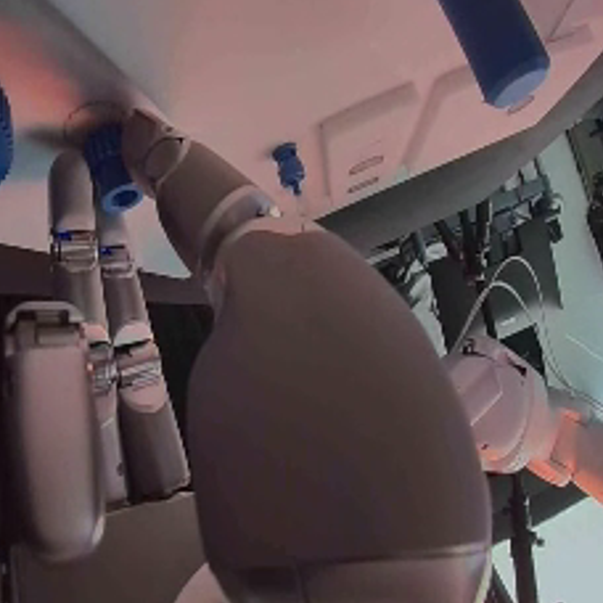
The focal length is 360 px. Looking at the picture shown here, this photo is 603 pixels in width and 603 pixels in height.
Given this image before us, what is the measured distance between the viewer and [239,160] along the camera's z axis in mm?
166

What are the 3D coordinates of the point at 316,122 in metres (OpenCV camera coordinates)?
(0.009, -0.068, 0.166)

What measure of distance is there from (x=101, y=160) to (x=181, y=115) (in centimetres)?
2.9

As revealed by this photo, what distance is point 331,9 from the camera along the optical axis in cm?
8.8

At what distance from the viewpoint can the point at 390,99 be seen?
0.163m

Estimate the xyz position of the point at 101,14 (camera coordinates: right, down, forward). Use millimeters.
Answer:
(-37, -48, 55)

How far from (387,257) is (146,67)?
1.725m

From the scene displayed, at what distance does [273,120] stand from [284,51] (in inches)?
1.84

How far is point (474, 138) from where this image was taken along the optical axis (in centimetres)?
26.6

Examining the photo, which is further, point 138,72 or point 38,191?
point 38,191

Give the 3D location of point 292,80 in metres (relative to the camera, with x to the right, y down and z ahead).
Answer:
(-0.001, -0.064, 0.121)

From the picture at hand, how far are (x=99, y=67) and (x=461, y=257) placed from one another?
92.0 centimetres

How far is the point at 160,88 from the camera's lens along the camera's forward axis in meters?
0.087

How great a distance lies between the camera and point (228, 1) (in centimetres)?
7.0

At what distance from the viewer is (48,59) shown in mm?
66

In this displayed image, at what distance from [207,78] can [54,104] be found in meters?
0.047

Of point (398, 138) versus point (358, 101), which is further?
point (398, 138)

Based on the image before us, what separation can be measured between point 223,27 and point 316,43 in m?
0.036

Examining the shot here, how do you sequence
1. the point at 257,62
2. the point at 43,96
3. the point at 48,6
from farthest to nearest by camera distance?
the point at 257,62 → the point at 43,96 → the point at 48,6

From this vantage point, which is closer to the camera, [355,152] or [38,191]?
[38,191]

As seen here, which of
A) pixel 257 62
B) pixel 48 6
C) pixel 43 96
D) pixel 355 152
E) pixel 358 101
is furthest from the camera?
pixel 355 152

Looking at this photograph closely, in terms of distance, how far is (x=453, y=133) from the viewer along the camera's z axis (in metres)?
0.231

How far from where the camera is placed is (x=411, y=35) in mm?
119
